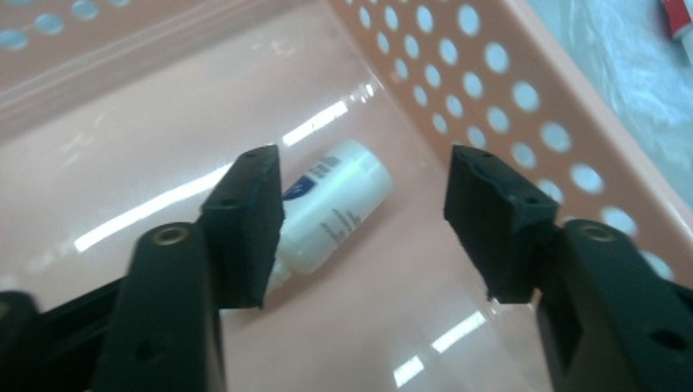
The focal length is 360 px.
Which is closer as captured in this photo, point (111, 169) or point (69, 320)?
point (69, 320)

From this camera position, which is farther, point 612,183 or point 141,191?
point 141,191

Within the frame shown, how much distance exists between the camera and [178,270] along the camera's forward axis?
0.220 ft

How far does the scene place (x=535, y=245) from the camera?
0.260 feet

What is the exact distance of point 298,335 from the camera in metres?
0.152

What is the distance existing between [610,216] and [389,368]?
10.3cm

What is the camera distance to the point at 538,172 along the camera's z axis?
0.393 ft

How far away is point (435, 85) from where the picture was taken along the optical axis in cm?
14.3

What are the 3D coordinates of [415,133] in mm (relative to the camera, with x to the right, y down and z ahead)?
(34, -31, 173)

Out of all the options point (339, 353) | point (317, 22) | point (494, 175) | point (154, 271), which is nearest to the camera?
point (154, 271)

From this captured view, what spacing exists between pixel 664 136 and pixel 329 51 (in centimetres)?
18.4

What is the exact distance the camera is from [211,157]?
0.164m

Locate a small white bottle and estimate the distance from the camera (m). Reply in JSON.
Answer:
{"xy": [330, 203], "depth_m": 0.148}

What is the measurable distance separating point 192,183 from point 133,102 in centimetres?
4.9

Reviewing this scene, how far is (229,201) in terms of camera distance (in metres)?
0.081

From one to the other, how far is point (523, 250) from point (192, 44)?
0.173m

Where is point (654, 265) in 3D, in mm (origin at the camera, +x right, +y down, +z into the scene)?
(87, 20, 100)

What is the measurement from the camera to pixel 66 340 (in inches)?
2.59
